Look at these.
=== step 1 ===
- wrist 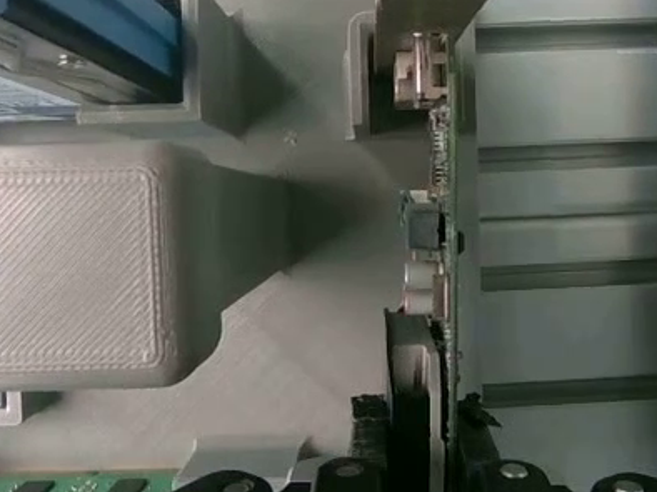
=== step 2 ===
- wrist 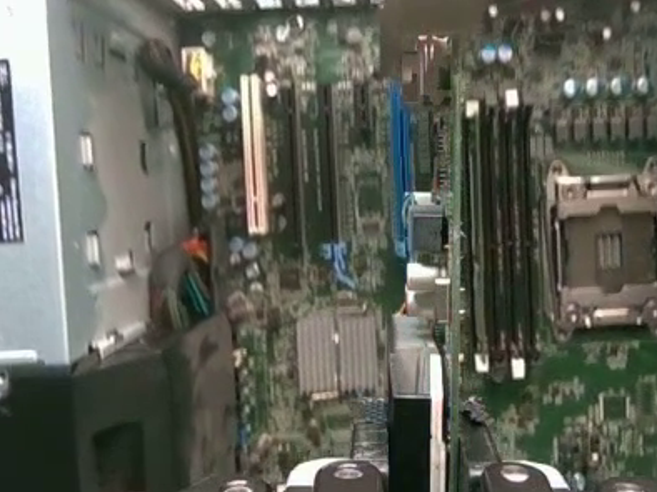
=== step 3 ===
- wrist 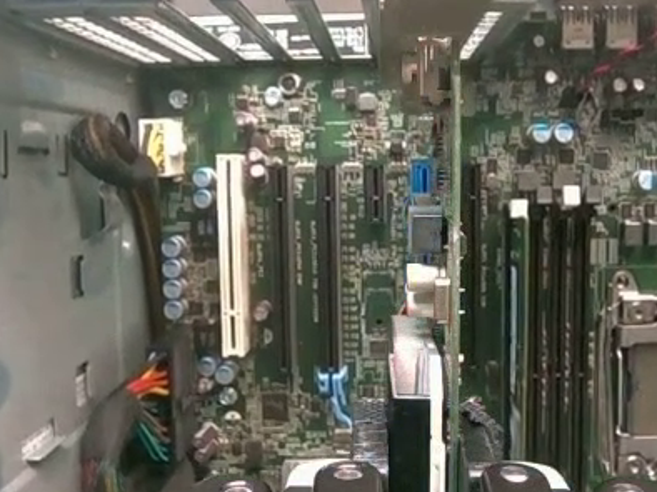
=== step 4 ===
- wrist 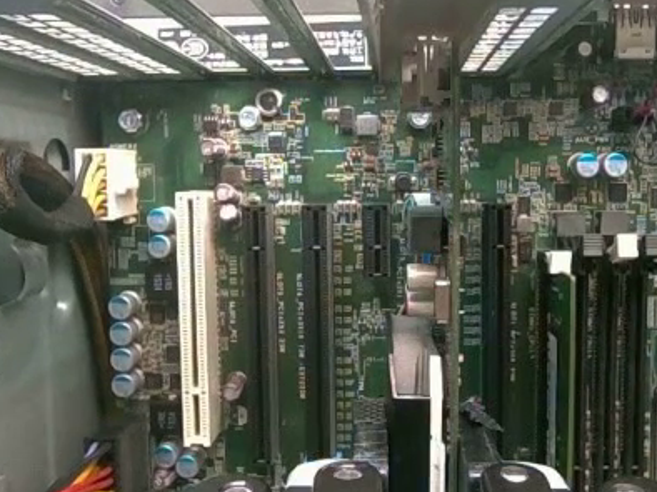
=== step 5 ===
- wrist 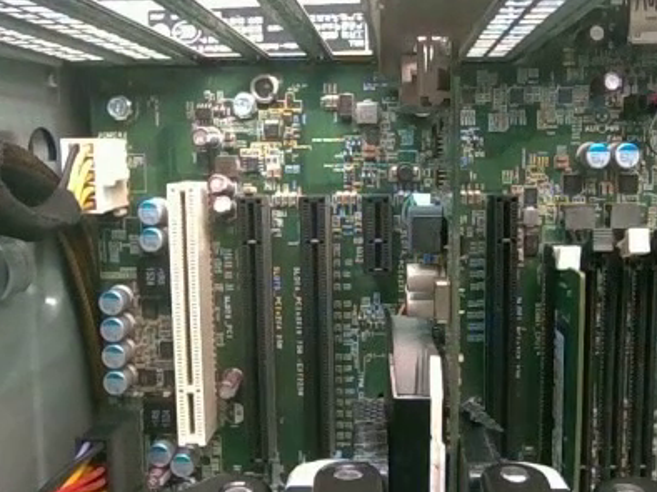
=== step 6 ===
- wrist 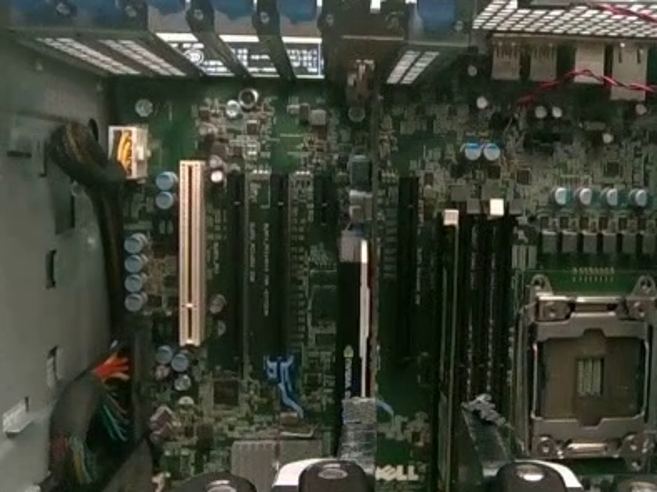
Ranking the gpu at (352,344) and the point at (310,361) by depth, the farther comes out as the point at (310,361).
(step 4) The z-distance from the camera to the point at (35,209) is 17.7 cm.
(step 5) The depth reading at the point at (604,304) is 21.2 cm.
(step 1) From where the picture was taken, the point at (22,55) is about 12.6 cm away.
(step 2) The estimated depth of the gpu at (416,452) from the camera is 12.3 cm.
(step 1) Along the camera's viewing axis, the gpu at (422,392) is 13.6 cm out.
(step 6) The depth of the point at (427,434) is 33.1 cm.
